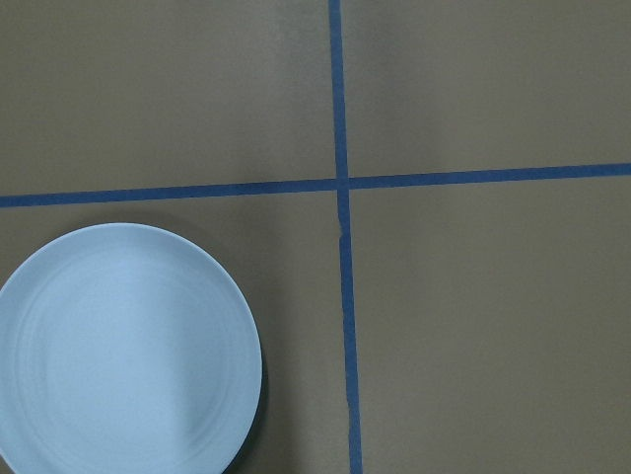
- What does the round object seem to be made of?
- It looks like smooth plastic or ceramic, but the photo doesn't settle which.
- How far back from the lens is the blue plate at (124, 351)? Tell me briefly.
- Roughly 38.7 centimetres from the viewpoint.
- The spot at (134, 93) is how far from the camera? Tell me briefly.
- Somewhere near 40.3 centimetres.
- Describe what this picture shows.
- A pale, plate-like round object sits at the lower left on a brownish-grey surface marked with two crossing blue lines.
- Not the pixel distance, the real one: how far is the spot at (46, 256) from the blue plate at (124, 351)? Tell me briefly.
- Estimated: 10.1 centimetres.
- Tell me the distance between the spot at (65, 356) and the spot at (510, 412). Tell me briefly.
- roughly 37.4 centimetres
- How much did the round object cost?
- Can't tell from the photo.
